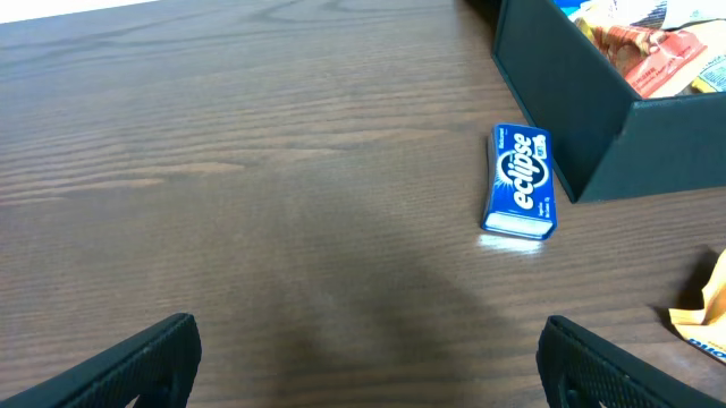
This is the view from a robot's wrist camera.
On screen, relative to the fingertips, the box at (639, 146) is higher.
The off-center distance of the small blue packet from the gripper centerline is 3.5 in right.
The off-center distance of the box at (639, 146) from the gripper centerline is 5.8 in right.
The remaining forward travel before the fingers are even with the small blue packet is 4.6 in.
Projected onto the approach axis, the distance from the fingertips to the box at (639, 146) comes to 4.7 in.
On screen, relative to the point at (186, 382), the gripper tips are higher.
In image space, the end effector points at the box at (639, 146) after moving up.
